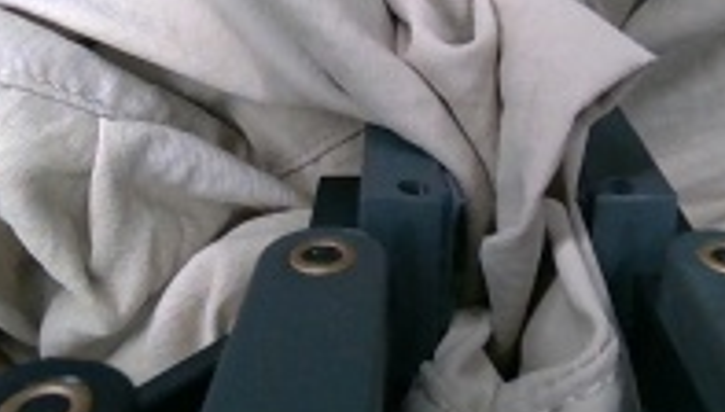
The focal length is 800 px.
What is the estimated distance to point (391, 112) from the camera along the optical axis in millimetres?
87

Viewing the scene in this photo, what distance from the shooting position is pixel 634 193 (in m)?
0.08

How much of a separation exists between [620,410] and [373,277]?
0.081 ft

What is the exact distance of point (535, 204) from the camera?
78mm

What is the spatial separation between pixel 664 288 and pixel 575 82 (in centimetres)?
2.2

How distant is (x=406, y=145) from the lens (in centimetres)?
8.9

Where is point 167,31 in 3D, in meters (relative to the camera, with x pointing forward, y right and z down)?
(0.106, -0.026, -0.023)

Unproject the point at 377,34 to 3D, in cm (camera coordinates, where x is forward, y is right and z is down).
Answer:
(8.8, 0.2, -1.9)

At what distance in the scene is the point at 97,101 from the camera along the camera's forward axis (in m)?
0.11

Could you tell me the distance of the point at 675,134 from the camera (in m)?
0.10

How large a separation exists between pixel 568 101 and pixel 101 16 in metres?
0.07

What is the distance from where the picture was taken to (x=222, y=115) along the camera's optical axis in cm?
11.7

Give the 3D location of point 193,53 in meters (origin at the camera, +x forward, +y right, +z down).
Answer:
(0.106, -0.022, -0.020)

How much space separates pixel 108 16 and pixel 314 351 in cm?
6.7

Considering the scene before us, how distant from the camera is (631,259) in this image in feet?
0.25

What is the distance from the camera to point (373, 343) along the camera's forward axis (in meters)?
0.06
